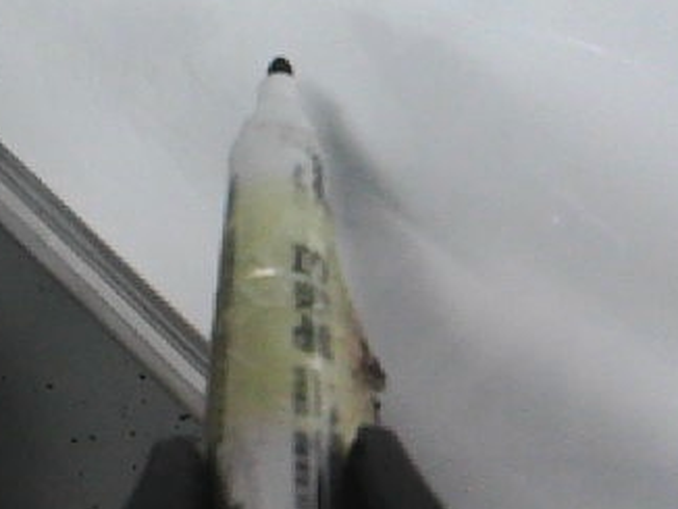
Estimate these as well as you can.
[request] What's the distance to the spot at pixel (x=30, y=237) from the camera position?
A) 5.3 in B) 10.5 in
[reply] B
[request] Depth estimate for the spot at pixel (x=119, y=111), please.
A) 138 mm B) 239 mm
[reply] B
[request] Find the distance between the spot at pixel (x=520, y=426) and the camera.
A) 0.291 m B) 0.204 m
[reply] B
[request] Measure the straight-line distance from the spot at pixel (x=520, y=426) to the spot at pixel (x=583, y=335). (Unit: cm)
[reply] 2.6 cm
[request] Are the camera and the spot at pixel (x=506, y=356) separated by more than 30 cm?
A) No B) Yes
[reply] A
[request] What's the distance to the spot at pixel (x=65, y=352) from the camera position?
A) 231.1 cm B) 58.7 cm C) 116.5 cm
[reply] C
